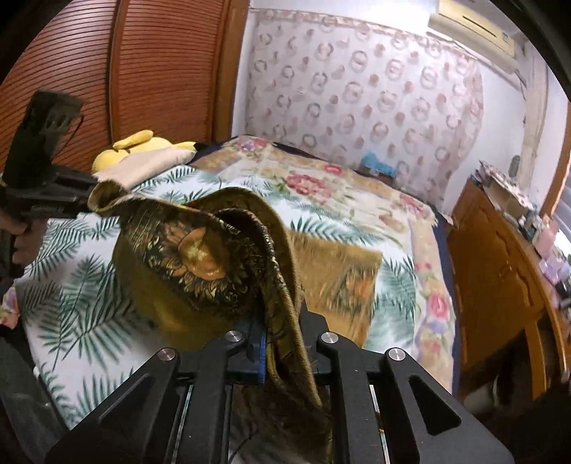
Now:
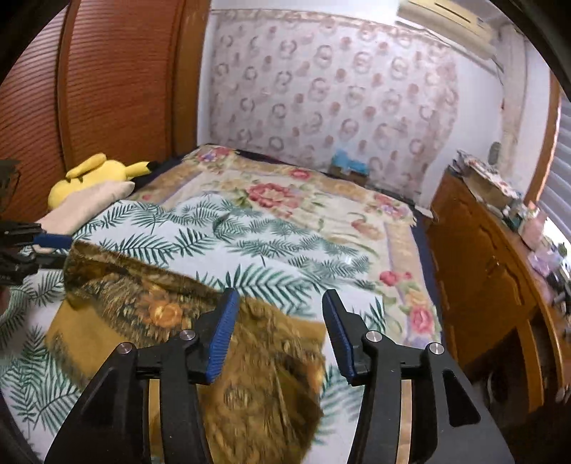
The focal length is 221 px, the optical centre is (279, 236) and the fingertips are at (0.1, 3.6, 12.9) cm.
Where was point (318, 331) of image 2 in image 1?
[377, 255]
